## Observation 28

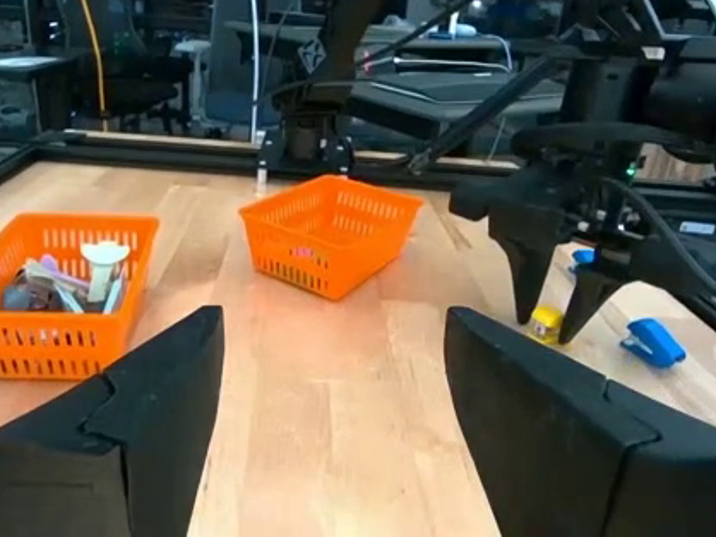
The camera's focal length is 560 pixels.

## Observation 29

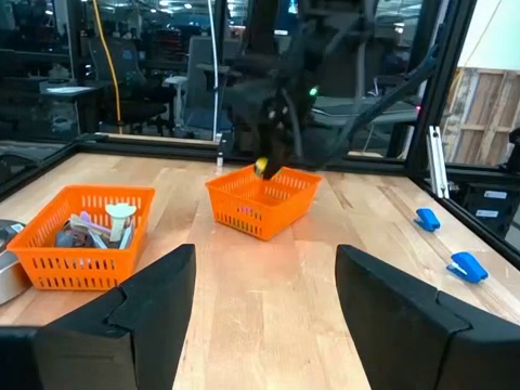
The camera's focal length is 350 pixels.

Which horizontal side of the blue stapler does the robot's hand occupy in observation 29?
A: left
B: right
A
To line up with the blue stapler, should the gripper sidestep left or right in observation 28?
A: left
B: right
B
